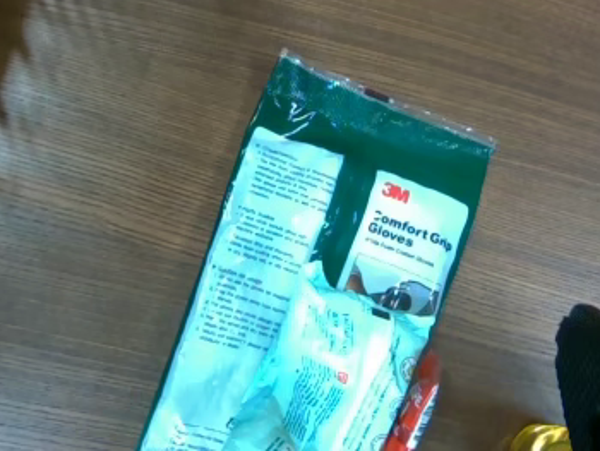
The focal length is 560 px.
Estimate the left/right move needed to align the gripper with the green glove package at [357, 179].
0.048 meters to the right
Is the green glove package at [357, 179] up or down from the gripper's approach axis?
down
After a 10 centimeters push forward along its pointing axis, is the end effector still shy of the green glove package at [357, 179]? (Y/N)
Y
